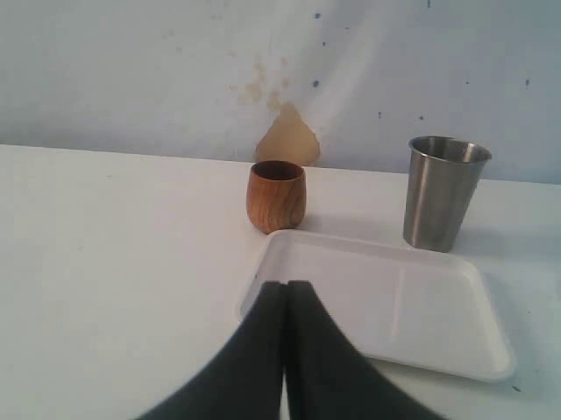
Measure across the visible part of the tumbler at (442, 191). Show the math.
True size ≈ 13.0 cm
Edge pixels: (434, 251), (451, 138)
Apparent size = √((451 - 434)² + (251 - 138)²) = 114 px
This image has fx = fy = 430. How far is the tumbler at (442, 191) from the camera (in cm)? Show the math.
Distance = focal length × true size / apparent size = 430 × 13.0 / 114 = 49.0 cm
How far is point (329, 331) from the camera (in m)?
0.090
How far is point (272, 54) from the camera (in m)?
0.692
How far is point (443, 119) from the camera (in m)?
0.711
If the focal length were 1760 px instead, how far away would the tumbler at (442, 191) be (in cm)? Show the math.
Distance = focal length × true size / apparent size = 1760 × 13.0 / 114 = 200.7 cm
